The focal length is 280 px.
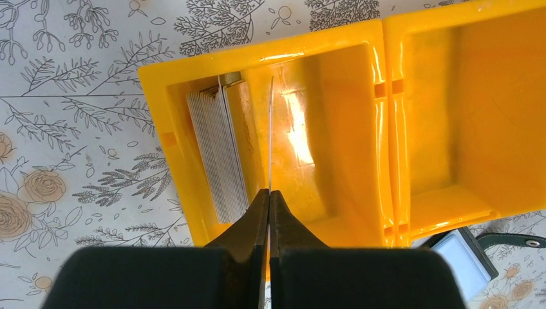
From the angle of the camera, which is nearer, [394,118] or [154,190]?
[394,118]

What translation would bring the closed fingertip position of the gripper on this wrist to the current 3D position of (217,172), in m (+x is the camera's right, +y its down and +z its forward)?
(-0.032, -0.009, 0.019)

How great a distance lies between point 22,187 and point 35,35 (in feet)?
0.360

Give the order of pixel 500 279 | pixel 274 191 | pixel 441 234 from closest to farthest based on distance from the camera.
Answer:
pixel 274 191 → pixel 441 234 → pixel 500 279

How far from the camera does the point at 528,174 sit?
0.645 feet

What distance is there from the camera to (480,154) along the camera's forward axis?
0.231 metres

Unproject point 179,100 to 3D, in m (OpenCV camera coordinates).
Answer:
(-0.049, -0.029, 0.143)

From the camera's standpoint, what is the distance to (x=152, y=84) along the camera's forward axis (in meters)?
0.125

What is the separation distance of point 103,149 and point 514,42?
0.977 ft

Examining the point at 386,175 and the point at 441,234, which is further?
the point at 441,234

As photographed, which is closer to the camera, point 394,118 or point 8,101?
point 394,118

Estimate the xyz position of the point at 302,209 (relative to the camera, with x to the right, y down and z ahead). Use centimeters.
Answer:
(2.5, 4.7, 24.8)

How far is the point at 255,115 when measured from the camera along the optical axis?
215 mm

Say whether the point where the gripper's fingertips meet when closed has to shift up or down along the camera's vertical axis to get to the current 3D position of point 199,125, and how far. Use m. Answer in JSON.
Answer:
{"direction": "up", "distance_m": 0.037}

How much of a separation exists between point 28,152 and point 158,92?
14.6 cm

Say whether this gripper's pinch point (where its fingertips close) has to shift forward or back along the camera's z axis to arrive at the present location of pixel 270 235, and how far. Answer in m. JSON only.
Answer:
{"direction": "back", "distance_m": 0.061}

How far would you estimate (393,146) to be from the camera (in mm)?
157

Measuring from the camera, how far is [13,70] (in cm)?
18.1

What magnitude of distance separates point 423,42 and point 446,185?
134 mm

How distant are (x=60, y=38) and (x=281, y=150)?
0.559 feet

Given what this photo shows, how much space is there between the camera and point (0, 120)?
0.619 ft

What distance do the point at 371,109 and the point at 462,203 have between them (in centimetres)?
15.8

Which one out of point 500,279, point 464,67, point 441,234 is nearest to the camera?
point 464,67

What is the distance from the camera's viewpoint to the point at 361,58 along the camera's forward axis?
0.476 ft

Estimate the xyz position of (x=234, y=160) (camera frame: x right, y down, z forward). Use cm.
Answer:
(-2.4, 0.2, 16.7)

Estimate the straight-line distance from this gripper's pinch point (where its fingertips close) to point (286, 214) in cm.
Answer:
4.6

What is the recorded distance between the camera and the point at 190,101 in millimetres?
153
